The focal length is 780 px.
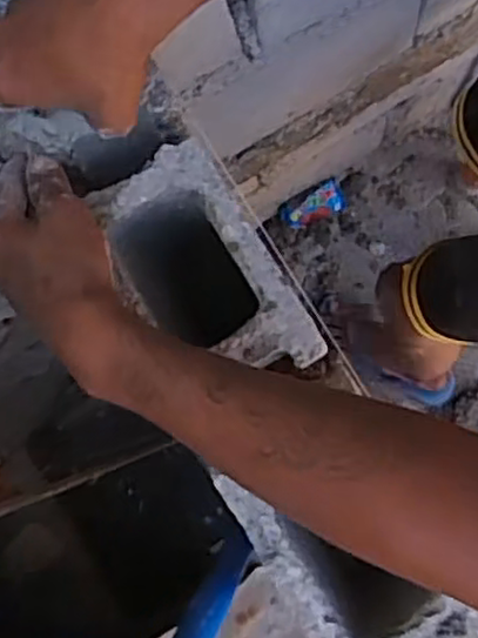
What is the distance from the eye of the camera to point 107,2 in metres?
0.335

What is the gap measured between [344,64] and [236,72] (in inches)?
7.41

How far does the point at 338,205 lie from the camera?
1295 mm

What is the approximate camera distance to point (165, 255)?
55.3 cm

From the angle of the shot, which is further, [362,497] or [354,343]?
[354,343]

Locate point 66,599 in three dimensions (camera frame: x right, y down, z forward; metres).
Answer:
(-0.262, 0.427, 1.308)

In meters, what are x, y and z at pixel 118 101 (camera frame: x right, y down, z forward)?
(-0.059, -0.105, 0.372)

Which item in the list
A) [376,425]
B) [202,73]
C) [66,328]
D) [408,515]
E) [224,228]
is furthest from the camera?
[202,73]

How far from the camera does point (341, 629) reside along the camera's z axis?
0.437m

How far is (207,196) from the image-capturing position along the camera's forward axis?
446mm

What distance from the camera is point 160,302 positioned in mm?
542

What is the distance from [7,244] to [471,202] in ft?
3.412

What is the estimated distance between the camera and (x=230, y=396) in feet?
1.156

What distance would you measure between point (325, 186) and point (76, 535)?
710 millimetres

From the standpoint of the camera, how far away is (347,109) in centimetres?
92.1

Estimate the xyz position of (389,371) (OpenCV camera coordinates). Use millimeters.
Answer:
(247, 85, 1277)

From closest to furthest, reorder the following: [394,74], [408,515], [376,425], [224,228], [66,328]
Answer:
[408,515], [376,425], [66,328], [224,228], [394,74]

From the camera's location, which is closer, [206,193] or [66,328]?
[66,328]

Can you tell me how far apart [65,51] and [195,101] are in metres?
0.331

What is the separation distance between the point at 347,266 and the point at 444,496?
3.325ft

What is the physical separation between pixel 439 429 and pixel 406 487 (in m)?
0.040

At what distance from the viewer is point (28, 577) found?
1309 millimetres

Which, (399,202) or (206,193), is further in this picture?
(399,202)
